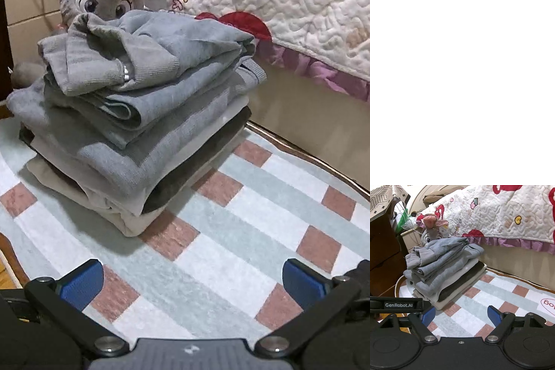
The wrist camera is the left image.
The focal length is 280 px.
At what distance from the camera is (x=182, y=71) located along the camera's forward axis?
13.17 inches

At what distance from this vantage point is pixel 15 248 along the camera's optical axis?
0.396 meters

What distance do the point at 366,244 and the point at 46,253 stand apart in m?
0.595

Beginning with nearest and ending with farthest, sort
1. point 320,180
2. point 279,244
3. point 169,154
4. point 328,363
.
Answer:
point 328,363
point 169,154
point 279,244
point 320,180

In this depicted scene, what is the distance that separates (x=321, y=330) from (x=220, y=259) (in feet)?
1.243

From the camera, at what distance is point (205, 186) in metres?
0.543

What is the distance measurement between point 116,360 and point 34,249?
0.419 metres

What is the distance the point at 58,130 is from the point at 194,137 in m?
0.199

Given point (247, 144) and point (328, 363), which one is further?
point (247, 144)

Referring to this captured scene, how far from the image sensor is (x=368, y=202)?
54.9 cm

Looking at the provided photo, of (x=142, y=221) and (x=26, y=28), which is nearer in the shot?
(x=142, y=221)

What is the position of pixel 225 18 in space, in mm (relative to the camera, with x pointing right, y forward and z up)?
(95, 590, 400)

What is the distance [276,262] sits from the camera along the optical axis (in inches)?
17.28

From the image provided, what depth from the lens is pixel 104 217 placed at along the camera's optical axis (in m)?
0.457

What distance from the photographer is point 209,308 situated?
37.3 centimetres

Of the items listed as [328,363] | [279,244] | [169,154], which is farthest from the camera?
[279,244]

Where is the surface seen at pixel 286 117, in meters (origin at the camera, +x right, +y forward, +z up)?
(0.234, 0.613, 0.159)

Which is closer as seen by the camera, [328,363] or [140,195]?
[328,363]

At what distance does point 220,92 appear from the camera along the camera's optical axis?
1.413 ft

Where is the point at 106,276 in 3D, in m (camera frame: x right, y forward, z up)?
(-0.115, 0.390, -0.134)

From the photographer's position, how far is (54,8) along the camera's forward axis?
689mm

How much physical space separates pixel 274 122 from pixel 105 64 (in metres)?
0.454

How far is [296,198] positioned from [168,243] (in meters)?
0.285
